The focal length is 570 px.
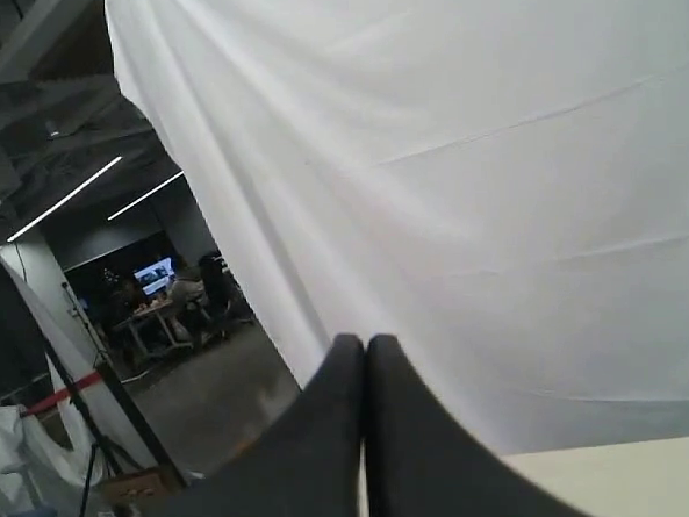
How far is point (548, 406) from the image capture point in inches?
41.59

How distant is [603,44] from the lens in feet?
2.58

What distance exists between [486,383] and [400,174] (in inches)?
16.86

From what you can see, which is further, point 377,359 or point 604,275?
point 604,275

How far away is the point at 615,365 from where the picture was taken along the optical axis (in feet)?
3.19

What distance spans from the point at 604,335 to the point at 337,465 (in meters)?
0.99

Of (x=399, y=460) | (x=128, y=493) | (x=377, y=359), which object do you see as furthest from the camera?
(x=128, y=493)

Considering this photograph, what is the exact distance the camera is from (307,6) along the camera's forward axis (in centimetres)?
97.2

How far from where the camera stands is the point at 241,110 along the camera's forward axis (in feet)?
3.67

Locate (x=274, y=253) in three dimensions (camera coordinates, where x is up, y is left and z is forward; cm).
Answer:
(1.0, 14.2, 116.3)

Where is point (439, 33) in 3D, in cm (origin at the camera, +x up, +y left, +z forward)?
(35.2, -14.9, 88.2)

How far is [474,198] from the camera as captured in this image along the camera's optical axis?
0.96m

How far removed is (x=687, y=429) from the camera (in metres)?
0.96

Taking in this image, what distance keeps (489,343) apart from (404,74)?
0.50 m

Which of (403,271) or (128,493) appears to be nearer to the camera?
(403,271)

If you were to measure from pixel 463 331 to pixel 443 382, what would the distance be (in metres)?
0.13

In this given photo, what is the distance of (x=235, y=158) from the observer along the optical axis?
3.754 ft

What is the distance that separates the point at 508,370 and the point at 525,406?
0.08 metres

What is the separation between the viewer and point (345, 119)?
40.19 inches

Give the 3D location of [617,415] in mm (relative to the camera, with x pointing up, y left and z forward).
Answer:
(-270, -471, 1006)

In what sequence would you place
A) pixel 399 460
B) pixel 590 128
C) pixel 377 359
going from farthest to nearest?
pixel 590 128 → pixel 377 359 → pixel 399 460

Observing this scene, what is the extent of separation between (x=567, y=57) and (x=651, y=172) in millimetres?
206
